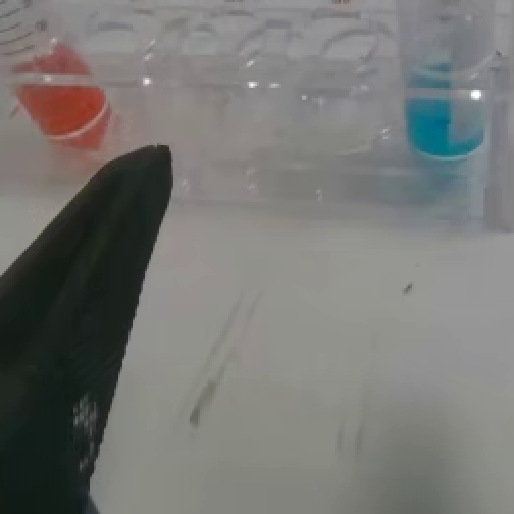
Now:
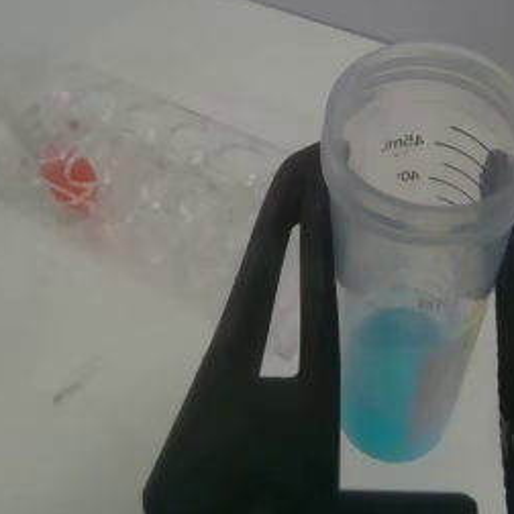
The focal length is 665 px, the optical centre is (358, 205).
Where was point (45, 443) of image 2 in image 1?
[215, 498]
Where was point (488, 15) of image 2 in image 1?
out of view
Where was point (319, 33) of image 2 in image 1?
out of view
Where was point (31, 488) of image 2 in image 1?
out of view
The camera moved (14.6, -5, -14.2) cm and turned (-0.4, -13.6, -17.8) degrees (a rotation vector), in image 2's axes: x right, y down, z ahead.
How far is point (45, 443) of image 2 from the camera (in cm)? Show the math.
Same point in image 1: (215, 498)
Lens distortion: small
Corrected for the turn = (215, 498) rotated by (0.4, 13.6, 17.8) degrees = (294, 450)
Shift in x = 294 - 45 = 249 px
Pixels from centre = 294 - 358 = -64 px
Depth = (focal length * move right - pixels from centre * move ahead) / shift = (665 * 14.6 - (-64) * (-14.2)) / 249 = (9709 - 908.8) / 249 = 8800.2 / 249 = 35.3 cm
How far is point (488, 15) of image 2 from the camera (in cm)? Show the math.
Same point in image 1: out of view, so can't triangulate
Estimated depth ~ 45.5 cm
